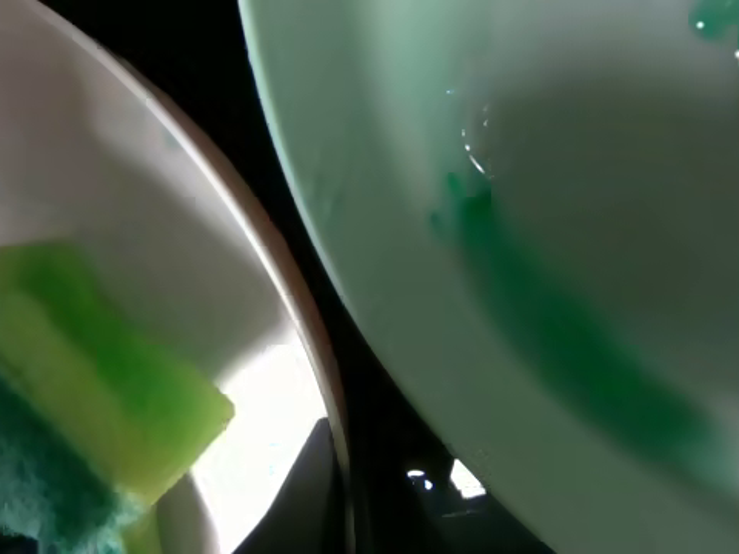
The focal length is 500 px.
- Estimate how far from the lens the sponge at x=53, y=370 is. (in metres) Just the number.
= 0.076
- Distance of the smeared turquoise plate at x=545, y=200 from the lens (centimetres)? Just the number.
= 7.2
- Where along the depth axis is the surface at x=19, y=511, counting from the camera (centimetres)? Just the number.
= 7.6
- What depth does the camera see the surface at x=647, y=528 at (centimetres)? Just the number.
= 7.7
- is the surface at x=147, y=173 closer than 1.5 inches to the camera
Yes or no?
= No.
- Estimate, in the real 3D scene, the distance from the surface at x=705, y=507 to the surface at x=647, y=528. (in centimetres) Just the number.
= 0.9
